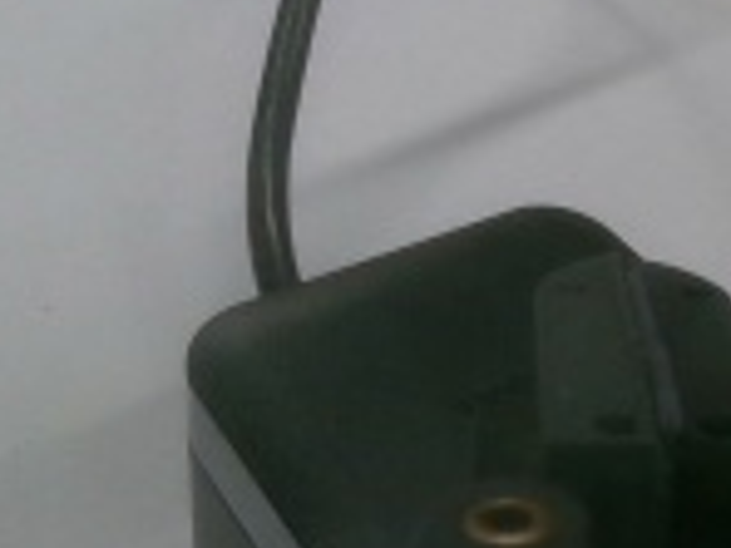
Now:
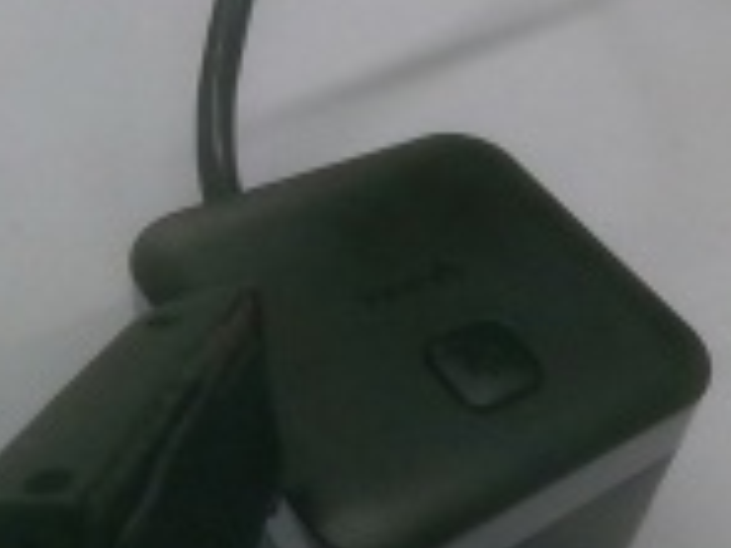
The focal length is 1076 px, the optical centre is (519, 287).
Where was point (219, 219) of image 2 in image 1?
[284, 314]
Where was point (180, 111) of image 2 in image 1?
[224, 178]
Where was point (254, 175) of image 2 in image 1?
[314, 255]
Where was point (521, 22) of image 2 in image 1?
[579, 78]
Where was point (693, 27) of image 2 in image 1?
out of view
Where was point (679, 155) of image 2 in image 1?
out of view
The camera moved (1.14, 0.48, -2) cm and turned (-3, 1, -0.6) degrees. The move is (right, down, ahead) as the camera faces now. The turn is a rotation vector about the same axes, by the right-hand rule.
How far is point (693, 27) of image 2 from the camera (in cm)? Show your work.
Match in image 1: out of view, so can't triangulate
Depth ~ 31.7 cm
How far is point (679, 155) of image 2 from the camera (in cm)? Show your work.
Match in image 1: out of view, so can't triangulate
Depth ~ 27.1 cm
